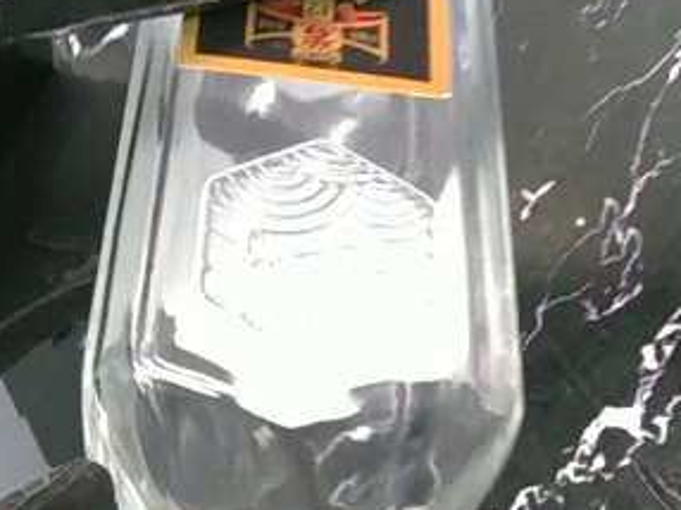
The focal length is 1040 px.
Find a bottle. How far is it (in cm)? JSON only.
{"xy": [305, 303], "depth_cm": 14.9}
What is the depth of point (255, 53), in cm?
17.1
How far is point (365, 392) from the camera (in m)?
0.14
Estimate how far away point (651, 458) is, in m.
0.32
